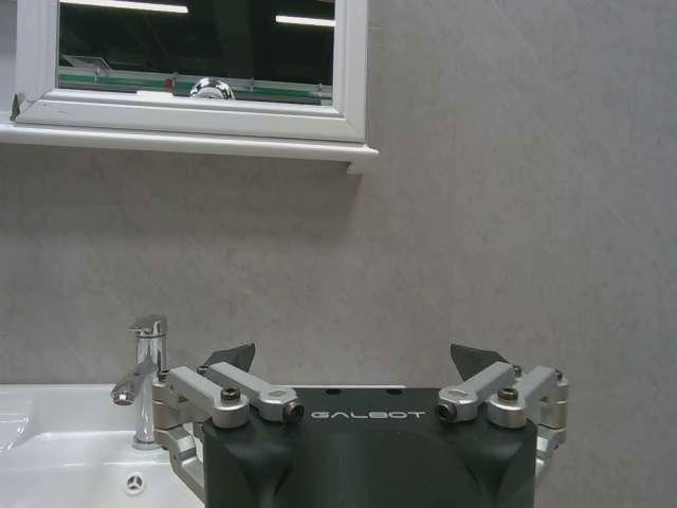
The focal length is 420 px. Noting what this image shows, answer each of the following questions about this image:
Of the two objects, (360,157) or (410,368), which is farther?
(410,368)

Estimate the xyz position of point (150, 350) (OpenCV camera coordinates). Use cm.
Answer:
(-25.6, 13.1, 57.7)

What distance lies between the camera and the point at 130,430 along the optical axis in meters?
0.623

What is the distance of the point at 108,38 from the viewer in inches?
22.57

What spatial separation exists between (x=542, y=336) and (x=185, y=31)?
29.63 inches

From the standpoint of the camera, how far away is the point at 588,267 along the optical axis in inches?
28.69

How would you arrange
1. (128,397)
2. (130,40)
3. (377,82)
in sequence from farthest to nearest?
1. (377,82)
2. (130,40)
3. (128,397)

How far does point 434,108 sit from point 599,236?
1.222 feet

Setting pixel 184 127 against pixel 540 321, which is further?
pixel 540 321

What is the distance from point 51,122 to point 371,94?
1.551ft

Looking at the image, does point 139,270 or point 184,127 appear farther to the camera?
point 139,270

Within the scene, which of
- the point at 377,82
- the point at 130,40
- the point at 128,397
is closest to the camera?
the point at 128,397

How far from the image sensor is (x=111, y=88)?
57.1 cm

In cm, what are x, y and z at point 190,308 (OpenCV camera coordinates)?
(-23.0, 8.2, 66.7)

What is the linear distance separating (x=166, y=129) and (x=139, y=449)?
1.474 feet

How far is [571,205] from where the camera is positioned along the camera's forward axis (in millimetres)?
725

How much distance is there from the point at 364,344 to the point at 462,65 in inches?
19.91

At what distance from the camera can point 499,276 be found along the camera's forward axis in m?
0.714

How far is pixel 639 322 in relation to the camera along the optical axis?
2.424 feet

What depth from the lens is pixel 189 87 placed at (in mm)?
591

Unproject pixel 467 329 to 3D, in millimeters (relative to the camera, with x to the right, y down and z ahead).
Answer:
(229, 124, 709)

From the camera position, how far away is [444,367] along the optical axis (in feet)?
2.319

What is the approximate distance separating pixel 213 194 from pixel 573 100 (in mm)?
647
